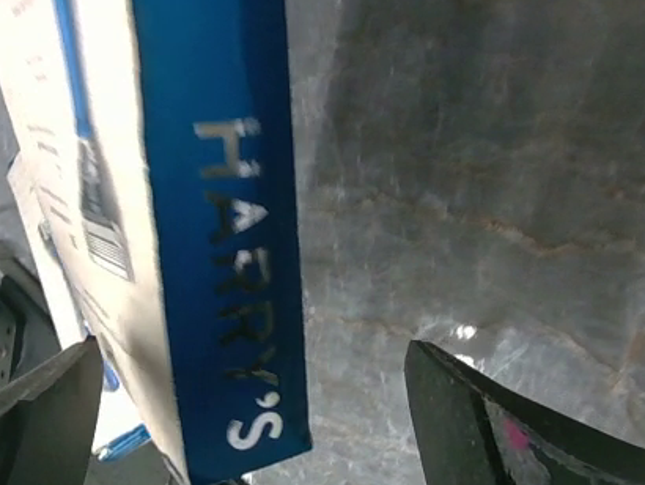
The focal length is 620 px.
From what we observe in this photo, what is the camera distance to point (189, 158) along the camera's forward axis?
0.116 meters

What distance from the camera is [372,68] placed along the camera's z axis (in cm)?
24.6

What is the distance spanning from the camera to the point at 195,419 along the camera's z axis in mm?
130

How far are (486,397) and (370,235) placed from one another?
146mm

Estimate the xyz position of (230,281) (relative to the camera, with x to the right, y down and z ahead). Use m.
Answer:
(-0.019, 0.008, 0.125)

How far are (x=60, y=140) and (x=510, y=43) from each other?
0.147m

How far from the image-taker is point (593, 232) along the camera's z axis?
19.8cm

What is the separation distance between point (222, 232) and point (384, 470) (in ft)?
0.541

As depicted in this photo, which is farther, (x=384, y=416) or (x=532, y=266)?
(x=384, y=416)

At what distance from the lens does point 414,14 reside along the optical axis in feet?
0.766

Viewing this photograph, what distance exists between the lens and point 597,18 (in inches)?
7.71

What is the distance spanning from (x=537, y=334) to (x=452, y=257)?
39mm

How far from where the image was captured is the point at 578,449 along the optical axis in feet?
0.278

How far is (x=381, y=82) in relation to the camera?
0.800 feet

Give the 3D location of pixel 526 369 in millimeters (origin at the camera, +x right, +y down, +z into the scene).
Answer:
(68, 43, 212)

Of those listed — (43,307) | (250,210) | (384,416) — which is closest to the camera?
(250,210)

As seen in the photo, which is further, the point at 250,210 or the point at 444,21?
the point at 444,21

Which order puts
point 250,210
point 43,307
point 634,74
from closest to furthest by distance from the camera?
point 250,210 → point 634,74 → point 43,307

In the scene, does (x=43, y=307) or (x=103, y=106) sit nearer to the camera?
(x=103, y=106)

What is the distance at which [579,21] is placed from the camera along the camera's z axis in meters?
0.199

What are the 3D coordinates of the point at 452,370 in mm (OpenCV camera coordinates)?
(25, 25, 122)

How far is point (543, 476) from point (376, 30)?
19.8 centimetres

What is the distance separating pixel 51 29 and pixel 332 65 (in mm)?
135
